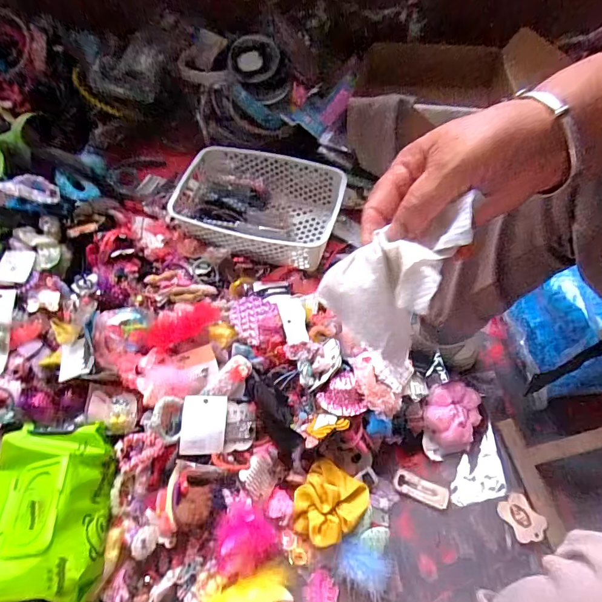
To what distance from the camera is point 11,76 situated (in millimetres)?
798

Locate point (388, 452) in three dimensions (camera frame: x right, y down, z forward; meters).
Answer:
(0.130, 0.226, 0.599)

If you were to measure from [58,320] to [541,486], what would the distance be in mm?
752

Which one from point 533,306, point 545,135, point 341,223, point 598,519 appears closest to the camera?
point 545,135

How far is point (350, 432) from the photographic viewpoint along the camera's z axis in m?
0.541

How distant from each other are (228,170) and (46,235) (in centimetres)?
35.0

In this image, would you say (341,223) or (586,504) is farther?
(341,223)

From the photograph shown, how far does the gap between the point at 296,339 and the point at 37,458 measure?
0.360 meters

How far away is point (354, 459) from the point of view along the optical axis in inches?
22.79

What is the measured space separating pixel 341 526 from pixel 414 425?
0.174 m

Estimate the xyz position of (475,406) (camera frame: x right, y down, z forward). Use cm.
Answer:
(26.3, 15.9, 60.7)

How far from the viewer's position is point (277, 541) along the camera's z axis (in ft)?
1.694

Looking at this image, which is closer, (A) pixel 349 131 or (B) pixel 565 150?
(B) pixel 565 150

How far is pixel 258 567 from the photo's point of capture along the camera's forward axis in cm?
50.7

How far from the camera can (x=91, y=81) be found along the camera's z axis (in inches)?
36.82

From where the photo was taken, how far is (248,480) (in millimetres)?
515

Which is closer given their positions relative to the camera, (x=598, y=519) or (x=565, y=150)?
(x=565, y=150)

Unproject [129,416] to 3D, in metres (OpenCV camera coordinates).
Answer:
(-0.232, 0.156, 0.544)

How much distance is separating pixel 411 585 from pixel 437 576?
0.122 feet

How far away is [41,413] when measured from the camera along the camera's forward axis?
1.861ft

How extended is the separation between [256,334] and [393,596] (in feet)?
1.273

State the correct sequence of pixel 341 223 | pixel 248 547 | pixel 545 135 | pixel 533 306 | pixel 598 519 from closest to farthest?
pixel 545 135 < pixel 248 547 < pixel 598 519 < pixel 533 306 < pixel 341 223

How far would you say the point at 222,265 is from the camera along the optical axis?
73.8 cm
